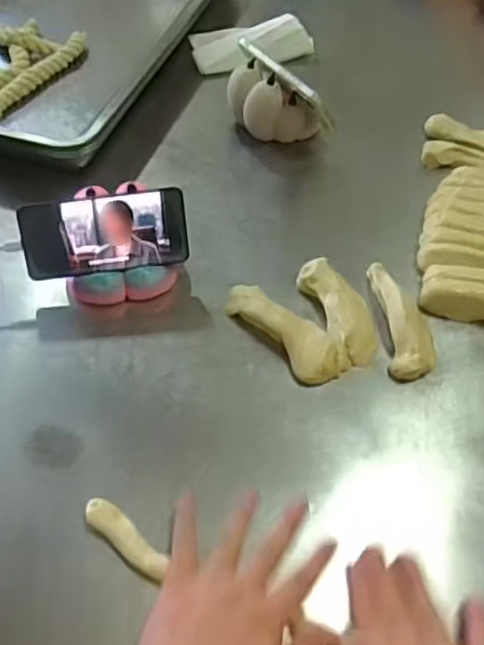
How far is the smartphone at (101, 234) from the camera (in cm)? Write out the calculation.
Edge pixels: (20, 243), (186, 223)
Actual span across the view ≈ 16.8 cm
Span in the image = √((186 - 20)² + (243 - 223)²) = 167 px
Focal length ≈ 600 px
Distance from the camera = focal length · actual span / span in the image = 600 · 16.8 / 167 = 60.4 cm
